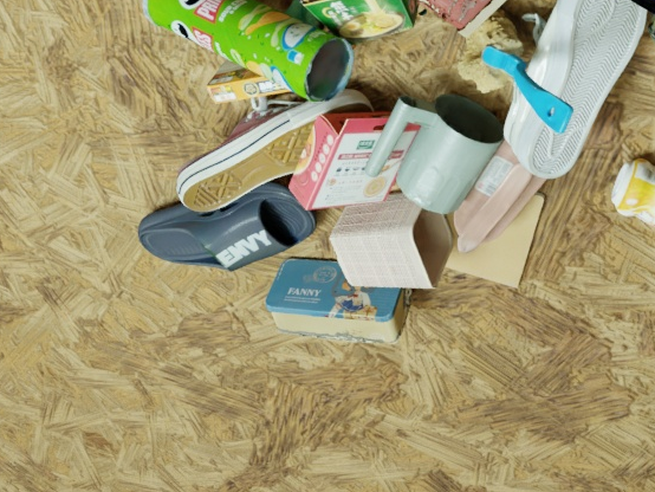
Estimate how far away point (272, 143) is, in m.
1.176
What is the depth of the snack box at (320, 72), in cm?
117.0
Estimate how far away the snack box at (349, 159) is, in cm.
118.2
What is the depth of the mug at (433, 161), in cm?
115.5
